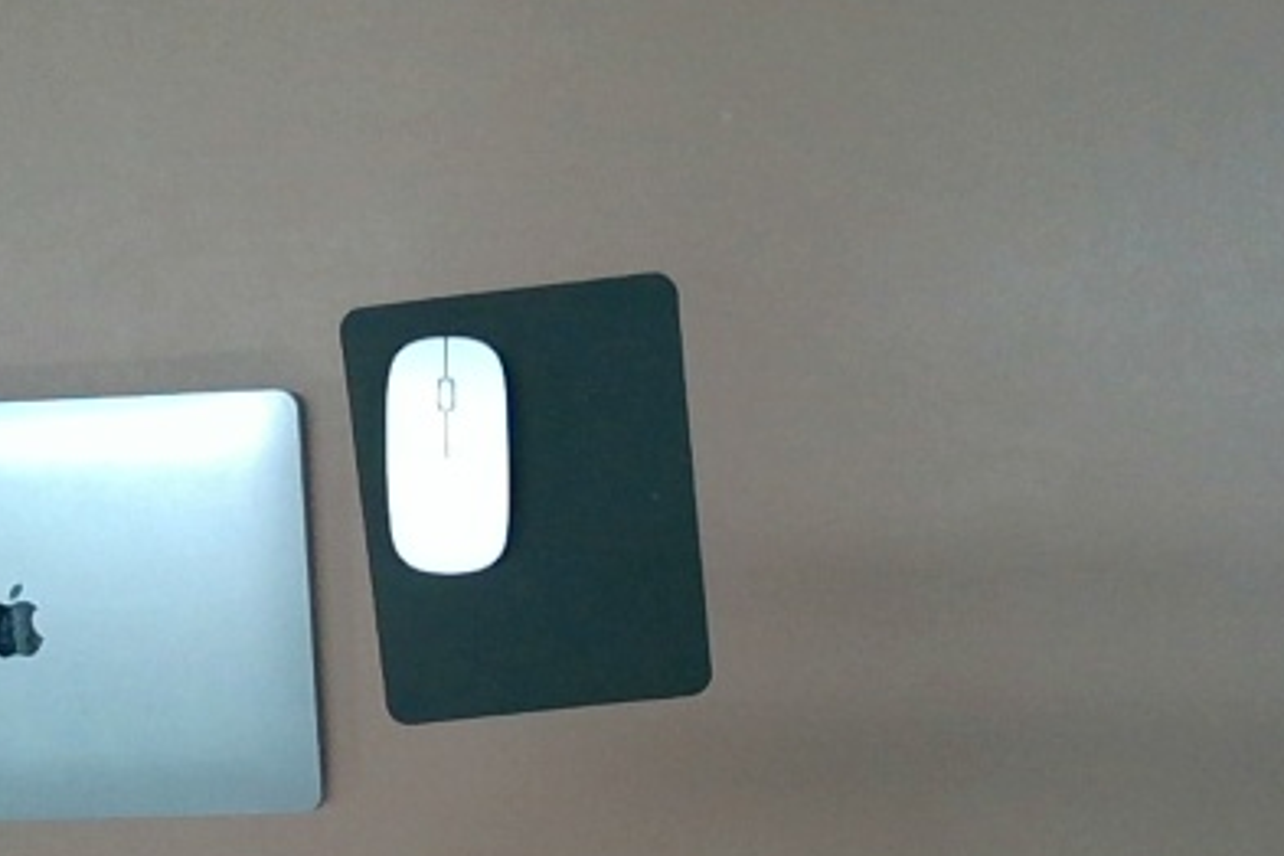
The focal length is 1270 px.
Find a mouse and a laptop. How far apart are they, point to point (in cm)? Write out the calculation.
Mouse: at (445, 396), depth ≈ 61.3 cm
Laptop: at (31, 609), depth ≈ 63.4 cm
Difference in the image plane ≈ 23.3 cm
Depth difference = 63.4 - 61.3 = 2.1 cm
Distance = sqrt(difference in the image plane^2 + depth difference^2) = sqrt(23.3^2 + 2.1^2) = 23.4 cm
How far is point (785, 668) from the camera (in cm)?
63.7
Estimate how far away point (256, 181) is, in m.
0.608
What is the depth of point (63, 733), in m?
0.644
